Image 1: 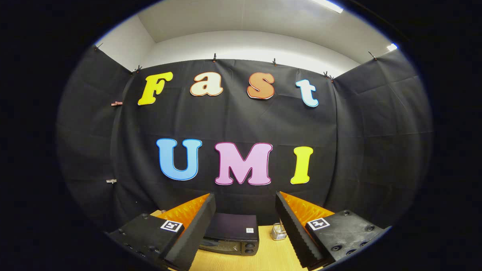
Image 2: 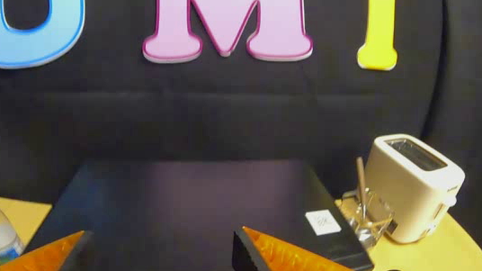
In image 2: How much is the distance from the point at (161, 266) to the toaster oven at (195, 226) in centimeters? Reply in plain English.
The toaster oven at (195, 226) lies at a distance from the point at (161, 266) of about 6.6 centimeters.
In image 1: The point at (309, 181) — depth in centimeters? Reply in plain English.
The estimated depth of the point at (309, 181) from the camera is 80.5 centimeters.
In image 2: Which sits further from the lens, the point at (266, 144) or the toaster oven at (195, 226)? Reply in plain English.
Between the toaster oven at (195, 226) and the point at (266, 144), the one lying at greater depth is the point at (266, 144).
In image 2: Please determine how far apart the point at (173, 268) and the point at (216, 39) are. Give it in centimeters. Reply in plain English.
The segment joining the point at (173, 268) and the point at (216, 39) has a length of 46.3 centimeters.
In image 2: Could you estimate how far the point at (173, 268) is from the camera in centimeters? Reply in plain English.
The distance between the lens and the point at (173, 268) is 22.6 centimeters.
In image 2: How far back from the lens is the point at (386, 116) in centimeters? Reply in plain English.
The point at (386, 116) lies at roughly 77.2 centimeters from the camera.
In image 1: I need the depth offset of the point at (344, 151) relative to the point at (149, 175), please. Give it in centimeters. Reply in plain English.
The camera's distance to the point at (344, 151) is greater than its distance to the point at (149, 175) by 14.9 centimeters.
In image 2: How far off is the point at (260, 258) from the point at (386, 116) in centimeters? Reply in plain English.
Going straight from the point at (386, 116) to the point at (260, 258) covers 78.0 centimeters.
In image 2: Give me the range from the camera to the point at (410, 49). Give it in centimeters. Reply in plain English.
Looking through the camera, the point at (410, 49) is about 73.1 centimeters away.
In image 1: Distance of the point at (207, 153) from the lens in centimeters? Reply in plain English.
Looking through the camera, the point at (207, 153) is about 78.6 centimeters away.
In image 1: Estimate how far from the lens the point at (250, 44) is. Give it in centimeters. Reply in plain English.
The depth of the point at (250, 44) is 109.5 centimeters.
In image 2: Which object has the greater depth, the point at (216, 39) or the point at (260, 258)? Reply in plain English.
Between the point at (216, 39) and the point at (260, 258), the greater distance from the camera belongs to the point at (216, 39).
